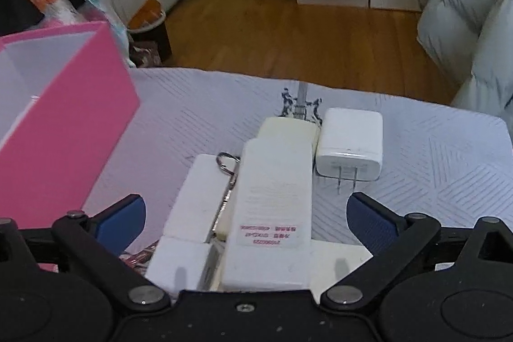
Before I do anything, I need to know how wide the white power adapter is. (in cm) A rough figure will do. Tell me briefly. I'd say 5 cm.
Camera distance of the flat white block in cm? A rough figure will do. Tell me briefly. 26 cm.
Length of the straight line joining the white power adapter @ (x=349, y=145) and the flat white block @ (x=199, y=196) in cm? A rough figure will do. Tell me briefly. It's about 12 cm.
